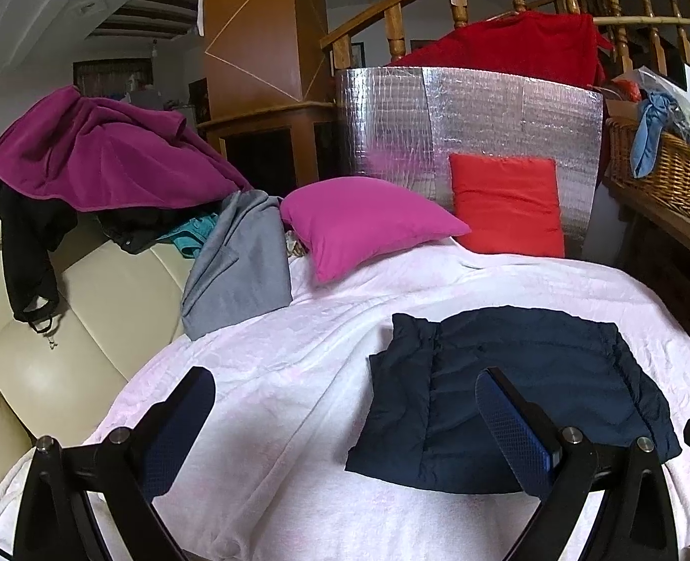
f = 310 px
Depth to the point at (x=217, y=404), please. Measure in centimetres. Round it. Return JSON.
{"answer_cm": 43}
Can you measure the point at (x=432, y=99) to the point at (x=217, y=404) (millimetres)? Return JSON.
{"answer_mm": 1079}
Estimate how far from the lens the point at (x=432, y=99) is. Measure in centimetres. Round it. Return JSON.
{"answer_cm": 91}
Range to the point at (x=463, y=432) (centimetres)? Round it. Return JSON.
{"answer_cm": 30}
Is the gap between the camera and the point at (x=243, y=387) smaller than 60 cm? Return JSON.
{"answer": true}
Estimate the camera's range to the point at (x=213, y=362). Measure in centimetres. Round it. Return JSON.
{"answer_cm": 52}
